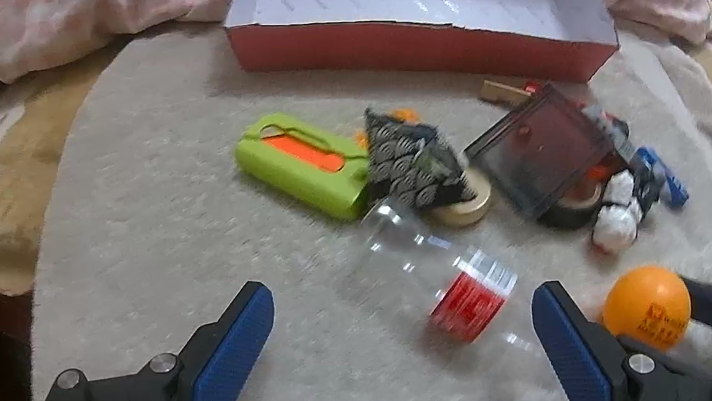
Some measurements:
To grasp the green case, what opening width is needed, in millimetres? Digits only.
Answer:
36
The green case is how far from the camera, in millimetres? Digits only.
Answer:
163
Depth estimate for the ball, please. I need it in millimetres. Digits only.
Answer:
115
